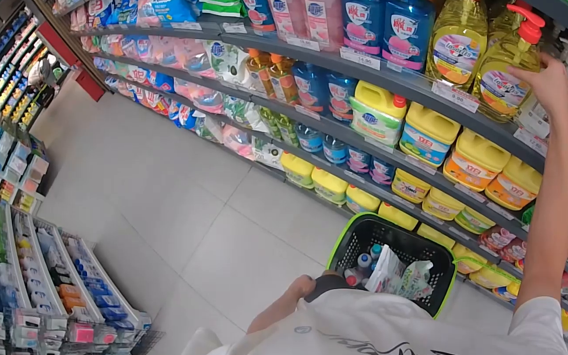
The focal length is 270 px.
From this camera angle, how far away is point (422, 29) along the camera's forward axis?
1.340 feet

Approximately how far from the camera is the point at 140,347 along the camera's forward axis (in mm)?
1468

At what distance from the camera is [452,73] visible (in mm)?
436

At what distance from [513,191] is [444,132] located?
27.3 cm

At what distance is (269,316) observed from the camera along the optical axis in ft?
1.721

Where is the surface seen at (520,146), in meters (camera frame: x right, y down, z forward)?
(0.478, -0.084, 0.394)

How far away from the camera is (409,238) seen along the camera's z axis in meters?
1.196

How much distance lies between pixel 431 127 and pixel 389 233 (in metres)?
0.725

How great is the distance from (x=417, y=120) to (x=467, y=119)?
0.180 metres

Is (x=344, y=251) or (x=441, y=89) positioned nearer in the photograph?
(x=441, y=89)

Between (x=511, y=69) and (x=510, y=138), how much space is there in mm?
181

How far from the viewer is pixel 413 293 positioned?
1.002 m

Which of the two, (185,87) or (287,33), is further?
(185,87)

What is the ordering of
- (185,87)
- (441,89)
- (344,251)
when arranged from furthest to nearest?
1. (185,87)
2. (344,251)
3. (441,89)

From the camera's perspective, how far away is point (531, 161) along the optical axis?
1.293ft

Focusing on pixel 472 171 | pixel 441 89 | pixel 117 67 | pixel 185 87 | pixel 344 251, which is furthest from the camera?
pixel 117 67

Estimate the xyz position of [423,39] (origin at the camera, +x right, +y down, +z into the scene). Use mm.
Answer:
(259, -283, 429)

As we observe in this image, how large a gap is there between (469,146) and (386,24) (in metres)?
0.366

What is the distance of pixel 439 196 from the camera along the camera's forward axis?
0.874m

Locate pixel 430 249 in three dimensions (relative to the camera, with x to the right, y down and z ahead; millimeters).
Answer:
(669, 320, 1070)

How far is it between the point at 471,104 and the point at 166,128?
2124 millimetres

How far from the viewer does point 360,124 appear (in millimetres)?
779

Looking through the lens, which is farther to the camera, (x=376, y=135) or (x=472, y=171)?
(x=376, y=135)
